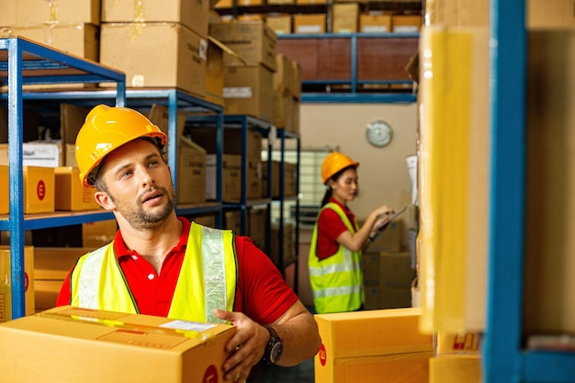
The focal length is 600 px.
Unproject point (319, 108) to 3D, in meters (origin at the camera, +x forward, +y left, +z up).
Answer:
(8.80, -0.47, 1.22)

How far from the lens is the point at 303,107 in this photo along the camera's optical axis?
8.86 m

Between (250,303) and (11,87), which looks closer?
(250,303)

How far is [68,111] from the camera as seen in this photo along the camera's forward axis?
3.96 m

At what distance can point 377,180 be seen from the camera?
28.4 ft

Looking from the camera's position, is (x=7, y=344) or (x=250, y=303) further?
(x=250, y=303)

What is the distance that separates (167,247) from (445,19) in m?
1.39

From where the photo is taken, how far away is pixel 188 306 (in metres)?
2.05

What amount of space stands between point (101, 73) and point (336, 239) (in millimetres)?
2271

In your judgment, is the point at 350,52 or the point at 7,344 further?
the point at 350,52

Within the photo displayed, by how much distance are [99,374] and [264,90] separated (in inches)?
175

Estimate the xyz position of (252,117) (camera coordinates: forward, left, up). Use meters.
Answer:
(5.46, 0.32, 0.68)

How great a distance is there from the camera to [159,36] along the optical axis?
3771mm

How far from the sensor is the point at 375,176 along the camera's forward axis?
8.66 m

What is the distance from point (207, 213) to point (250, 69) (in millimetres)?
1353

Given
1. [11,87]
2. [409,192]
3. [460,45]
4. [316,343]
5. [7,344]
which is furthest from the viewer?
[409,192]

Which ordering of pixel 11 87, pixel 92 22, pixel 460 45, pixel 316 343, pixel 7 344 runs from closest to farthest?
1. pixel 460 45
2. pixel 7 344
3. pixel 316 343
4. pixel 11 87
5. pixel 92 22

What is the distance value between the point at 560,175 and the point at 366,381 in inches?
59.9

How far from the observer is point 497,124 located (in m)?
0.88

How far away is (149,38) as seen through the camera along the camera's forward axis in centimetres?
378

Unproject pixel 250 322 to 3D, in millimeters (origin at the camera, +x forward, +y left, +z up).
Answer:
(1646, 102, -361)

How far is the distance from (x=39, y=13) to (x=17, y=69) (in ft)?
4.26

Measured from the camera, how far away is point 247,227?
5875mm
